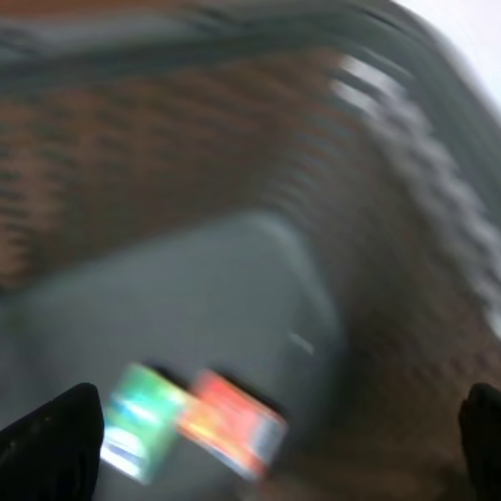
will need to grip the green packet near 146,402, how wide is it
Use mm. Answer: 62 mm
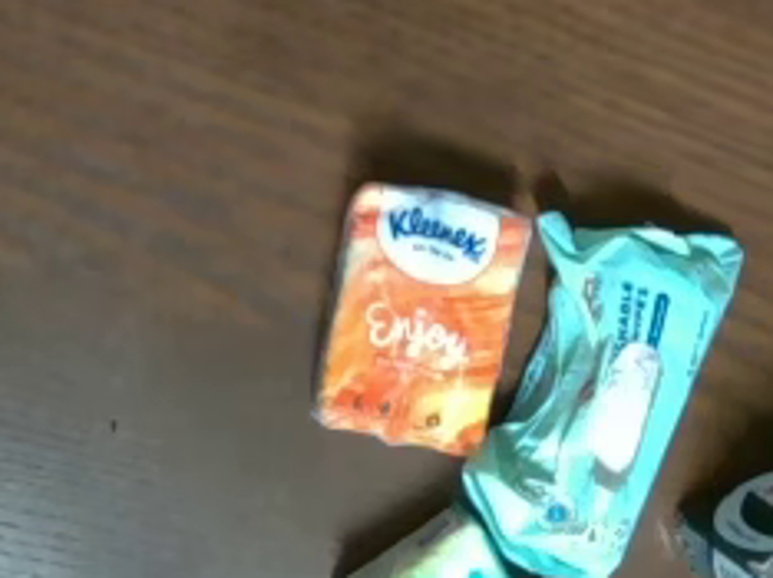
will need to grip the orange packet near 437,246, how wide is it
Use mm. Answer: 52 mm
